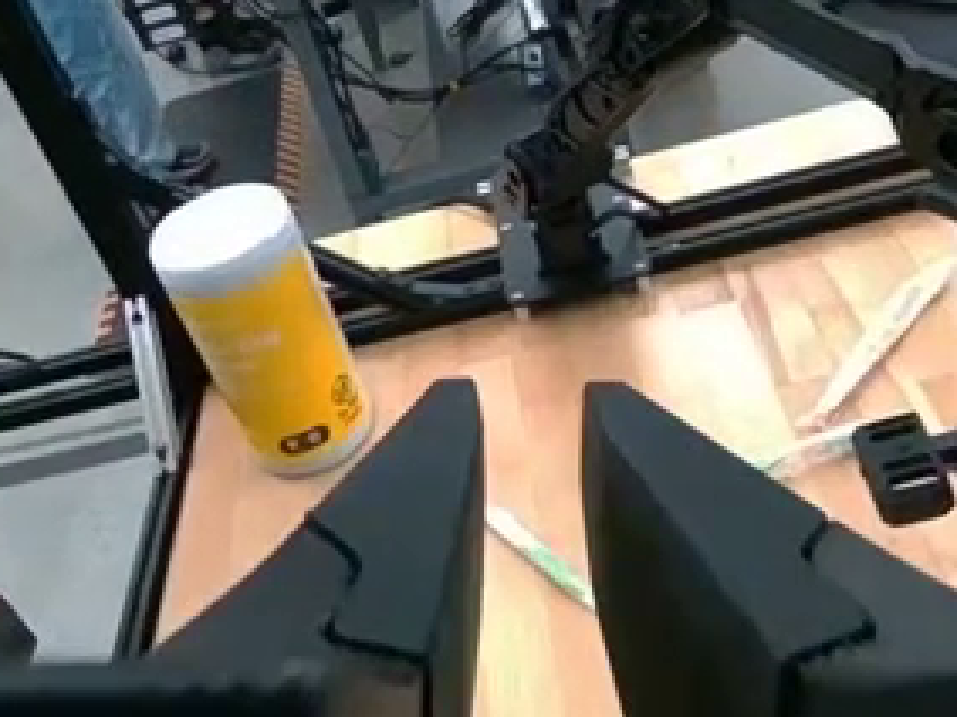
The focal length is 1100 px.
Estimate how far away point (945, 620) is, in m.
0.063
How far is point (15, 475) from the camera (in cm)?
231.1
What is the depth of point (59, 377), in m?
1.042
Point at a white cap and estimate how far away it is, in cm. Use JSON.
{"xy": [228, 235], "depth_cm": 78.0}
